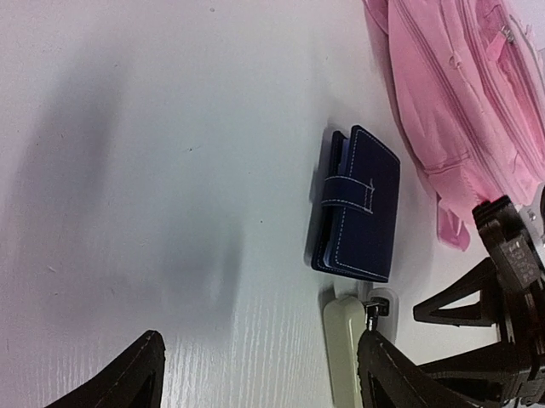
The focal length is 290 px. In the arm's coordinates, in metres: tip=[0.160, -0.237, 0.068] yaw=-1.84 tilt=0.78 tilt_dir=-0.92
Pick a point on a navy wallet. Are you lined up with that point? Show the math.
Navy wallet: at (358, 204)
Spot straight below the gripper: (201, 305)
Error right in the picture ≈ 0.098 m
Error up in the picture ≈ 0.062 m
Picture right, in the arm's axes = (cos(yaw), sin(yaw)) = (cos(-1.84), sin(-1.84)) = (-0.266, -0.964)
Picture up, in the arm's axes = (-sin(yaw), cos(yaw)) = (0.964, -0.266)
Move = error right × picture right + error up × picture up = 0.098 × (-0.266, -0.964) + 0.062 × (0.964, -0.266) = (0.034, -0.111) m
Target = tip + move = (0.160, -0.237) + (0.034, -0.111) = (0.194, -0.348) m
Length of the move = √(0.034² + (-0.111)²) = 0.116 m
Lined up (within 0.02 m)? 0.116 ≥ 0.02, so no
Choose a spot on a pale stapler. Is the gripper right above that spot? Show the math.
Pale stapler: at (345, 357)
Spot straight below the gripper: (201, 305)
Error right in the picture ≈ 0.092 m
Error up in the picture ≈ -0.045 m
Picture right, in the arm's axes = (cos(yaw), sin(yaw)) = (cos(-1.84), sin(-1.84)) = (-0.266, -0.964)
Picture up, in the arm's axes = (-sin(yaw), cos(yaw)) = (0.964, -0.266)
Move = error right × picture right + error up × picture up = 0.092 × (-0.266, -0.964) + (-0.045) × (0.964, -0.266) = (-0.068, -0.077) m
Target = tip + move = (0.160, -0.237) + (-0.068, -0.077) = (0.092, -0.314) m
Length of the move = √((-0.068)² + (-0.077)²) = 0.103 m
Lined up (within 0.02 m)? 0.103 ≥ 0.02, so no
